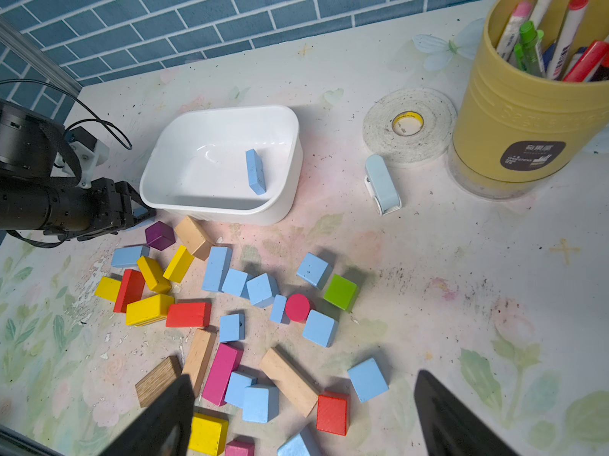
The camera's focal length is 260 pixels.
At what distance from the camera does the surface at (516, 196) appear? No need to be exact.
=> approx. 12 inches
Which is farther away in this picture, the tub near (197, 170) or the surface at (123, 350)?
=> the tub near (197, 170)
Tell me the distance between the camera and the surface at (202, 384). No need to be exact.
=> approx. 13 inches
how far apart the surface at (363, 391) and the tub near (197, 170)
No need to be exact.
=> approx. 16 inches
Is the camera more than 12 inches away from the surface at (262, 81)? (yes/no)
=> yes
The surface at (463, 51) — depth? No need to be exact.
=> approx. 16 inches
